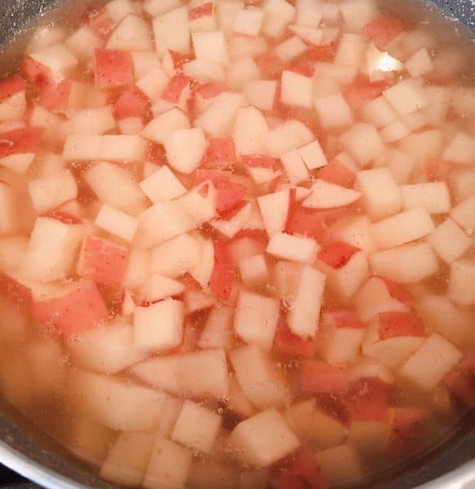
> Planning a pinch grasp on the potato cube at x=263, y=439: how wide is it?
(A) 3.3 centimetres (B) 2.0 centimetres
B
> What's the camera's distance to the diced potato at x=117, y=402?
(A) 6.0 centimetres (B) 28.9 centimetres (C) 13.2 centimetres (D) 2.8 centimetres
B
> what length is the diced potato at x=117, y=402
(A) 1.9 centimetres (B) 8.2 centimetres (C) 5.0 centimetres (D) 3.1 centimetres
D
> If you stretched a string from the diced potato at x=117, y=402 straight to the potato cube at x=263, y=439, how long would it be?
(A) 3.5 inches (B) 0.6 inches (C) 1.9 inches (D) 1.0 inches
C
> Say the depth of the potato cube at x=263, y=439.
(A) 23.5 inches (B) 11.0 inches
B
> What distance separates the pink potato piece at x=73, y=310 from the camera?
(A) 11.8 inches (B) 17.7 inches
A
